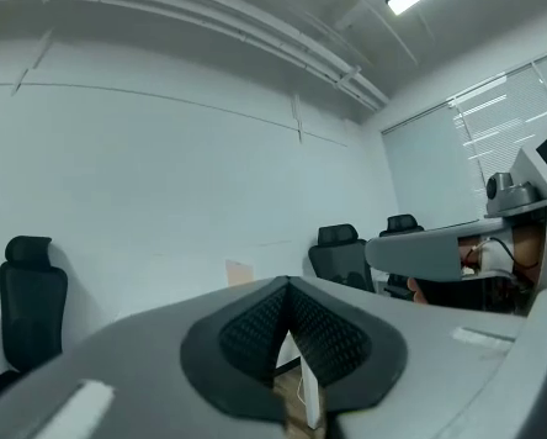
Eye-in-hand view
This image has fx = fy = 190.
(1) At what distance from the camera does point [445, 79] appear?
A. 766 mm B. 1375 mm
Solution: B
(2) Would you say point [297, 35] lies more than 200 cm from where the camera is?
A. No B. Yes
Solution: A
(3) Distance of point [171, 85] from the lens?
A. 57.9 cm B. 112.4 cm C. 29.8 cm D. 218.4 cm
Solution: B
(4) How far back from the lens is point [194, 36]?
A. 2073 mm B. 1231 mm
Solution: B
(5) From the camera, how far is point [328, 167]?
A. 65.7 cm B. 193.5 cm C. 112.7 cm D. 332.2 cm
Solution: B
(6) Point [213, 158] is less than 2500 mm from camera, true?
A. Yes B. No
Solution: A
